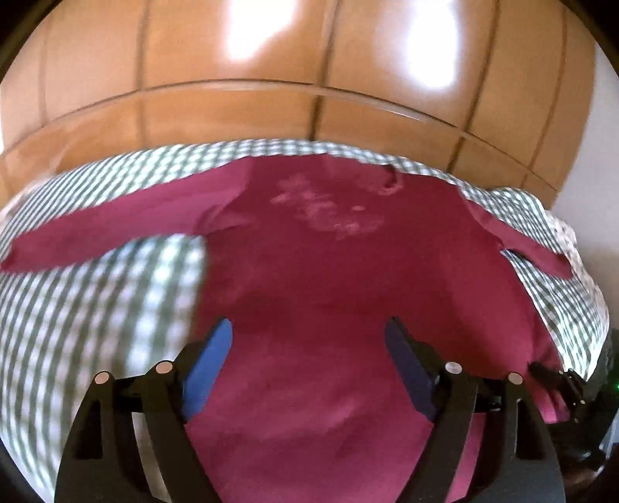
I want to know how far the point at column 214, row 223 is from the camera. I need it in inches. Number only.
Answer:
9.3
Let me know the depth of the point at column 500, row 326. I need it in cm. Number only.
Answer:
20.6
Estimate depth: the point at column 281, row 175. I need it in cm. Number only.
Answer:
31.7
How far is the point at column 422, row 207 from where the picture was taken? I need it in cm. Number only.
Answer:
33.4
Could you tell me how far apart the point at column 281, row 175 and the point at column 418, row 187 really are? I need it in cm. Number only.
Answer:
24.1
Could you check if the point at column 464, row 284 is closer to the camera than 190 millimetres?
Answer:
No.
